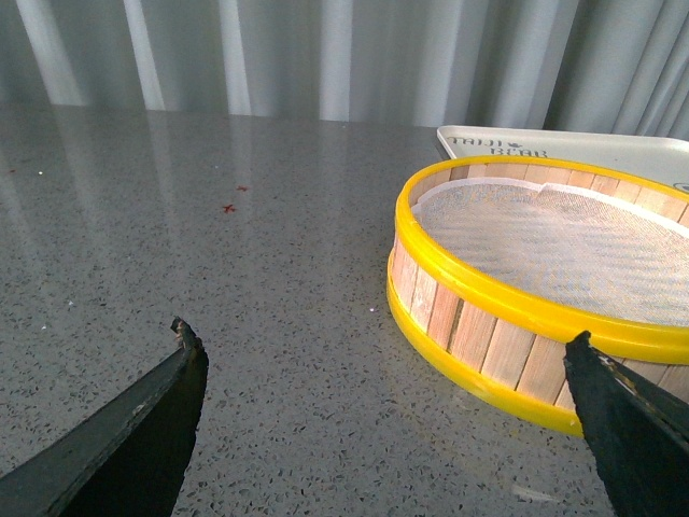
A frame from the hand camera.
In camera coordinates, point (429, 177) has a depth of 32.1 cm.
In camera coordinates, point (631, 136) has a depth of 66.0 cm.
In camera coordinates, point (374, 212) has a depth of 41.1 cm.
In camera coordinates, point (665, 273) has a depth of 28.8 cm.
In camera coordinates, point (115, 32) has a depth of 64.8 cm.
In camera coordinates, point (620, 413) has a depth of 8.2 cm.
The estimated depth of point (163, 251) from the camera is 33.6 cm.
The estimated distance from point (620, 413) to point (115, 32) is 79.2 cm.
